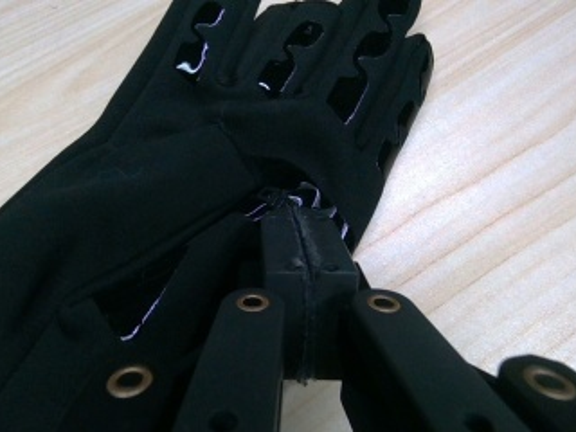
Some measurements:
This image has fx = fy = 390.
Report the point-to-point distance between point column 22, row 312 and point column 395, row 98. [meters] Going straight from point column 22, row 312 to point column 395, row 98 covers 0.126m.
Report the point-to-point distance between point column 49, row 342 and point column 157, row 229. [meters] Going straight from point column 49, row 342 to point column 157, row 229 covers 0.035m.
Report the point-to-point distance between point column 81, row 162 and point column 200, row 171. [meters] Going straight from point column 81, row 162 to point column 200, row 171 covers 0.038m.
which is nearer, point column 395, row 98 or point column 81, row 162 In the comparison between point column 395, row 98 and point column 81, row 162, the closer to the camera is point column 81, row 162.
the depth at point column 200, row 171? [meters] The distance between the lens and point column 200, row 171 is 0.105m.
